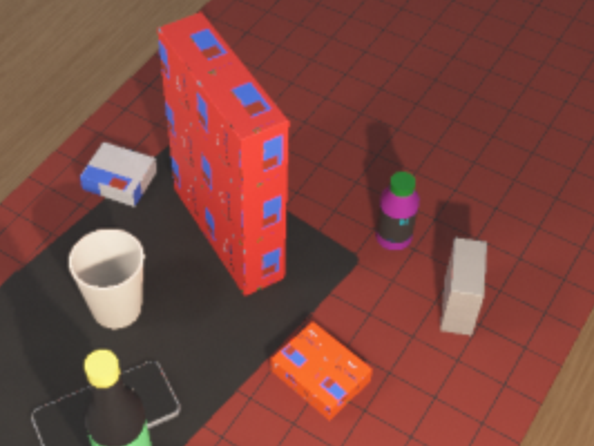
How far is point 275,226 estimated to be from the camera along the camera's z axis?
114.9 centimetres

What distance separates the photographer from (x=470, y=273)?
1.154 metres

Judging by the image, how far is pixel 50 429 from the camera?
1096 millimetres

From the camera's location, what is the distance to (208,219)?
4.051ft

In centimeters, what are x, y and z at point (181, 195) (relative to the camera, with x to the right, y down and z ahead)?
(-15.5, -3.7, 130.7)

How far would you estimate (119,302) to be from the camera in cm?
113.5

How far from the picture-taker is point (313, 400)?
112.4cm

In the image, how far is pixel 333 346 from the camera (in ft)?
3.781

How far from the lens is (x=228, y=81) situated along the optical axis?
1053mm

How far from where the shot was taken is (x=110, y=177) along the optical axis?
4.273 ft
